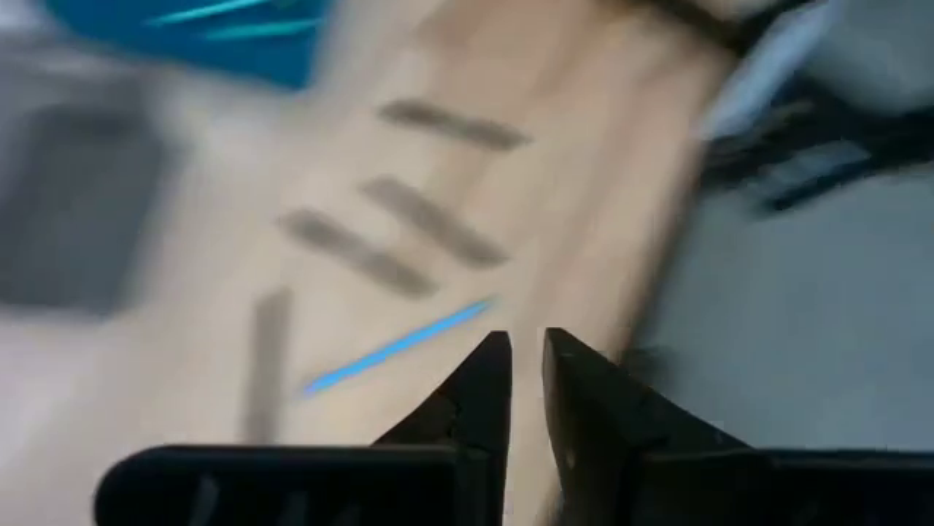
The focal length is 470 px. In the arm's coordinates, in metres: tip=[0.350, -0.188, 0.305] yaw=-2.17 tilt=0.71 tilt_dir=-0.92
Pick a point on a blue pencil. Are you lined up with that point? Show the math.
Blue pencil: at (472, 311)
Spot straight below the gripper: (388, 401)
Gap right in the image ≈ 0.070 m
Gap up in the image ≈ 0.080 m
Image right, in the arm's axes = (cos(yaw), sin(yaw)) = (cos(-2.17), sin(-2.17)) = (-0.564, -0.826)
Image up, in the arm's axes = (-sin(yaw), cos(yaw)) = (0.826, -0.564)
Move = gap right × image right + gap up × image up = 0.070 × (-0.564, -0.826) + 0.080 × (0.826, -0.564) = (0.027, -0.103) m
New position = tip + move = (0.350, -0.188) + (0.027, -0.103) = (0.377, -0.291) m
Length of the move = √(0.027² + (-0.103)²) = 0.106 m
Lined up (within 0.02 m)? 0.106 ≥ 0.02, so no
